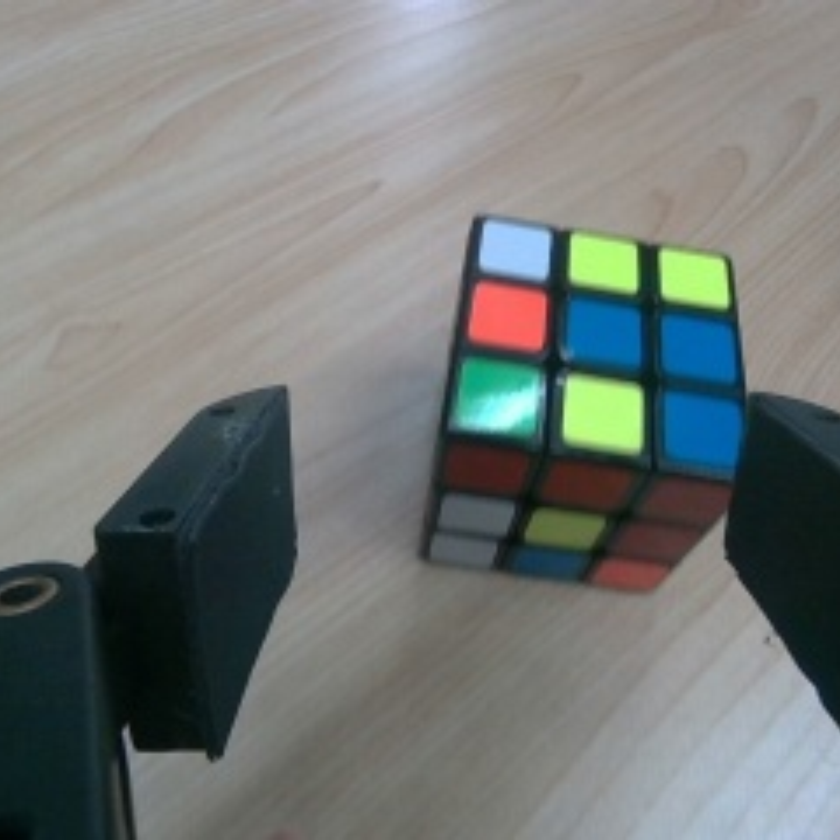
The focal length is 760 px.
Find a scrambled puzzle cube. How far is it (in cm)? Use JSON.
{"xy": [589, 425], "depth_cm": 13.3}
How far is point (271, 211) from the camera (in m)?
0.231
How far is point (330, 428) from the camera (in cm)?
19.4
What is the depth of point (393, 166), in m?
0.247
